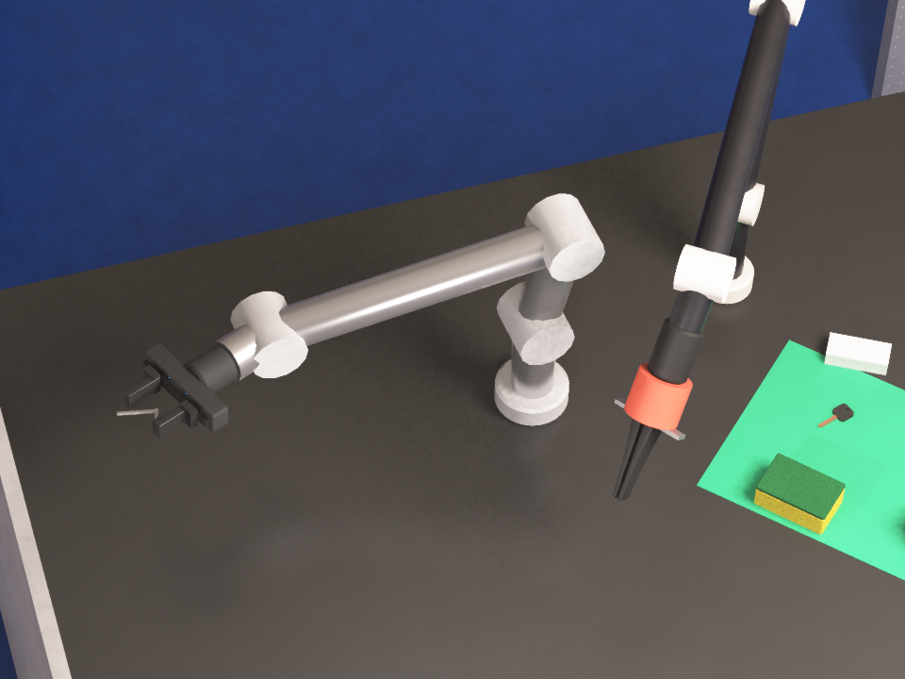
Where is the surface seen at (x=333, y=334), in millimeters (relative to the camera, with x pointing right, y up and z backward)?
(-151, 7, -3881)

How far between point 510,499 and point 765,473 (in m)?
0.33

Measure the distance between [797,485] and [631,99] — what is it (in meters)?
1.65

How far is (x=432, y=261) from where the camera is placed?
152.10 inches

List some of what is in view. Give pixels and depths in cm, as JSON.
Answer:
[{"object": "block", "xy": [858, 354], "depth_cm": 413.0}, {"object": "key", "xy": [839, 414], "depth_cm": 409.1}]

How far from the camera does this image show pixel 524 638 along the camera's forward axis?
3870mm

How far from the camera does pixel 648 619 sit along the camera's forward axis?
12.766 ft

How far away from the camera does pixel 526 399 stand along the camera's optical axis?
4.06m

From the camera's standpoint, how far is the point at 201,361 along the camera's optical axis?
383.4cm

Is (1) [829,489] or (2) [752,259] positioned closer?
(1) [829,489]

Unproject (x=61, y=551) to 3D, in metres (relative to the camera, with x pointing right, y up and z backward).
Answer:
(-0.502, -0.272, -3.944)

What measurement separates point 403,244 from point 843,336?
621 millimetres

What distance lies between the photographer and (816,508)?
3.95 m

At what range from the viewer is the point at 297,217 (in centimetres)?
531.7

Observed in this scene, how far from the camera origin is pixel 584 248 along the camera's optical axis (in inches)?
150.74

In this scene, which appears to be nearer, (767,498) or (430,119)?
(767,498)

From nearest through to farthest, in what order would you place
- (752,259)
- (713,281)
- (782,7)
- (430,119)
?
1. (713,281)
2. (782,7)
3. (752,259)
4. (430,119)

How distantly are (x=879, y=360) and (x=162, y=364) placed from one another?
979 mm
